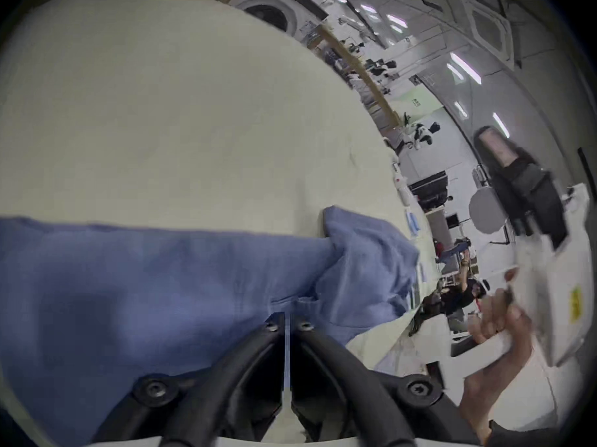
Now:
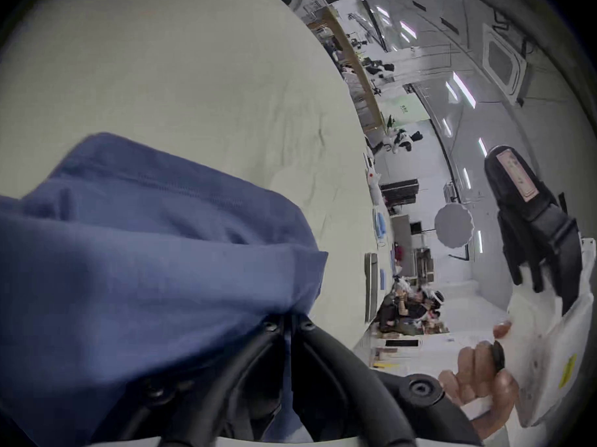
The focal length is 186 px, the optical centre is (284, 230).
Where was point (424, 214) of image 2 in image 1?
[458, 204]
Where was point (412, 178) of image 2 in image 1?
[439, 171]
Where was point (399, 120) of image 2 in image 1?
[414, 116]
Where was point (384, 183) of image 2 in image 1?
[413, 182]
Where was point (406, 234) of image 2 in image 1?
[443, 229]
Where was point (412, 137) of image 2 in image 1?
[430, 130]
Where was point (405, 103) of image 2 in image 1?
[416, 96]
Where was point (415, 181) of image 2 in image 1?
[443, 172]
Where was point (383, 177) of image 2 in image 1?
[410, 178]
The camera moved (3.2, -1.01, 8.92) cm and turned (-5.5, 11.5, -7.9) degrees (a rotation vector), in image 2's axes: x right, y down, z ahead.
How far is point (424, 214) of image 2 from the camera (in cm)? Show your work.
Same point in image 1: (458, 204)
Lens distortion: too large to triangulate
Depth ≈ 598.7 cm
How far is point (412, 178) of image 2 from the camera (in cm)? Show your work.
Same point in image 1: (439, 171)
Lens distortion: too large to triangulate
Depth ≈ 418.1 cm
